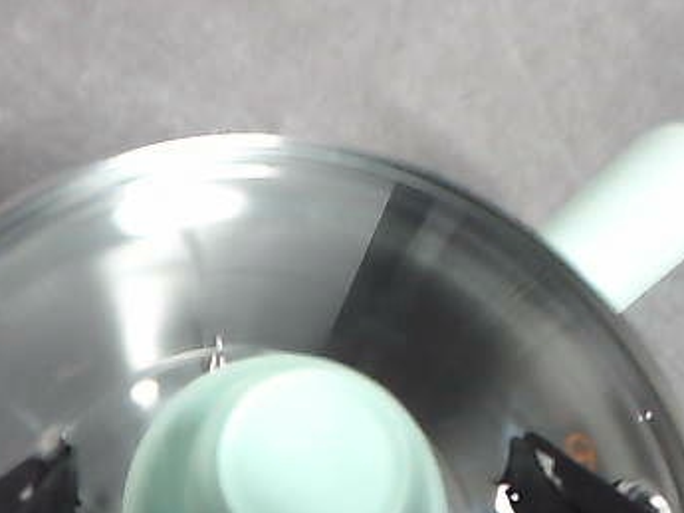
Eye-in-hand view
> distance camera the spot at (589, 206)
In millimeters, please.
Looks like 230 mm.
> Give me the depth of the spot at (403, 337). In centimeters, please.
I'd say 20.8 cm.
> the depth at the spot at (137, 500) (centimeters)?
Approximately 13.3 cm.
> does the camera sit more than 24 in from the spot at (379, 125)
No.
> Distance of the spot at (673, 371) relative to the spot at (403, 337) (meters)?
Looks like 0.177 m.
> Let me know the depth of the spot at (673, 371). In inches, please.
13.6 in.
